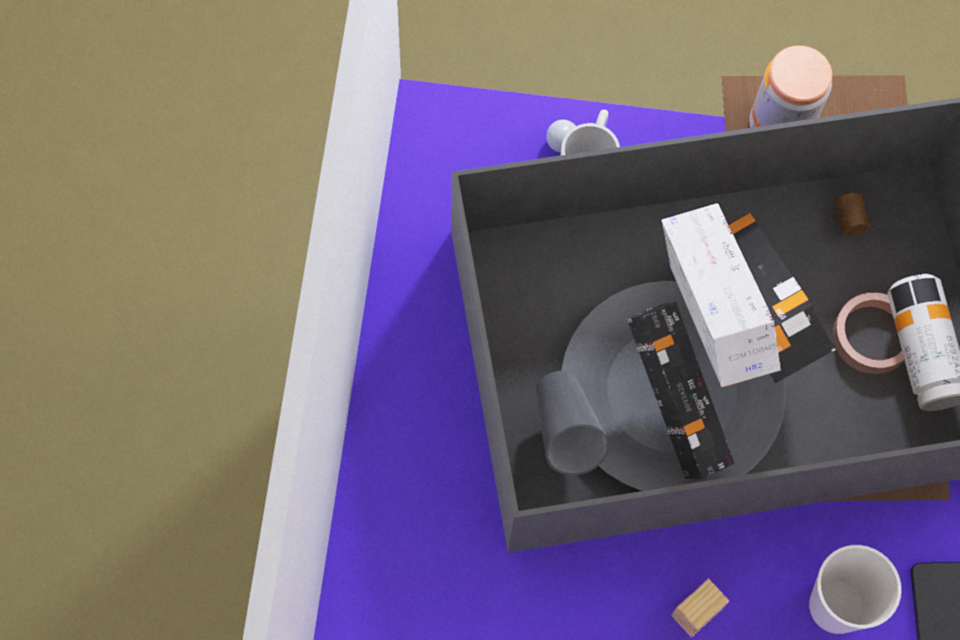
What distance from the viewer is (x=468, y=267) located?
6.240 feet

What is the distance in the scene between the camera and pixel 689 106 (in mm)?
3086

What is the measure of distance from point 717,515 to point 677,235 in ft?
1.074

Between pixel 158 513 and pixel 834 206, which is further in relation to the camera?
pixel 158 513

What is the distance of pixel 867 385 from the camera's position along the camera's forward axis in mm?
2035

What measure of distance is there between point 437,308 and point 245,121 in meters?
1.114

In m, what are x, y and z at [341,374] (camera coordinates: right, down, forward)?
(-0.150, 0.059, 1.883)

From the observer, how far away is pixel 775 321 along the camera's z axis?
1.851 m

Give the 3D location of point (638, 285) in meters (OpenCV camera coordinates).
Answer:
(0.188, -0.041, 2.053)

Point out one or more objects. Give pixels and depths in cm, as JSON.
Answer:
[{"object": "box", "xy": [721, 295], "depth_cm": 180.3}]

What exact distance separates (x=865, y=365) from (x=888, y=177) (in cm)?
25.7

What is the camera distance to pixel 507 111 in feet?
7.059

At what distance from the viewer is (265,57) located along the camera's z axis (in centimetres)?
310.3

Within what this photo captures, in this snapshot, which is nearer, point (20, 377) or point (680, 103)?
point (20, 377)

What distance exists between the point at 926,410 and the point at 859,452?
0.090 metres

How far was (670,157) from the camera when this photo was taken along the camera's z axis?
1.986m

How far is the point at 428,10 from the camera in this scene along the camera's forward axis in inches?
123.71

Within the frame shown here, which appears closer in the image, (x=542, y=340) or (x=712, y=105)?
(x=542, y=340)
